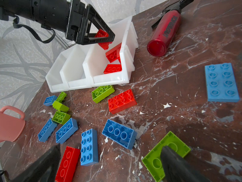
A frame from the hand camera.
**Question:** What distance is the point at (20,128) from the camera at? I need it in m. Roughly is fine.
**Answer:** about 0.42m

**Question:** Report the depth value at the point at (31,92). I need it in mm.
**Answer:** about 601mm

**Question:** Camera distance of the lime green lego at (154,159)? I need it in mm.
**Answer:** about 164mm

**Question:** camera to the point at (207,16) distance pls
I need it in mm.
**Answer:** about 278mm

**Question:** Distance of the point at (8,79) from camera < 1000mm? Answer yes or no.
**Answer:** yes

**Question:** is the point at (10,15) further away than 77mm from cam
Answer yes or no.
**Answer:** yes

